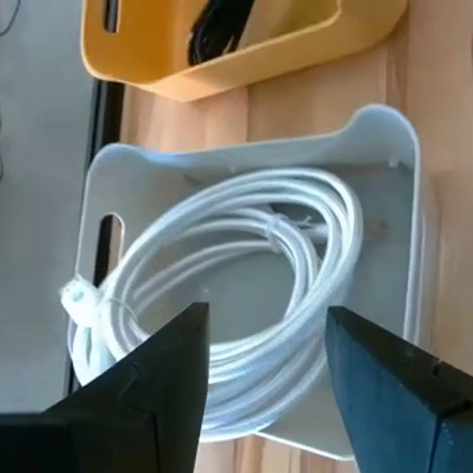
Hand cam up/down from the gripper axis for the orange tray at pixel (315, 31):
Up
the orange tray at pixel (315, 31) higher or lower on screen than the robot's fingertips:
Higher
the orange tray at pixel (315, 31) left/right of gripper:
Right
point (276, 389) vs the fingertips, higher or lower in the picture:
Lower
